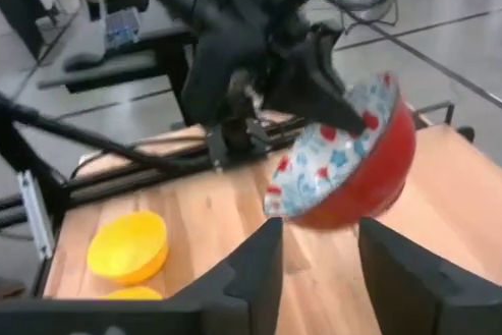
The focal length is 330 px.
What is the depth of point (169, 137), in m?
0.766
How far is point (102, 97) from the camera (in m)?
2.859
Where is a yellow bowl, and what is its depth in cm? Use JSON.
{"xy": [128, 247], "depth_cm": 51.4}
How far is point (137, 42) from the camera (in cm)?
101.6
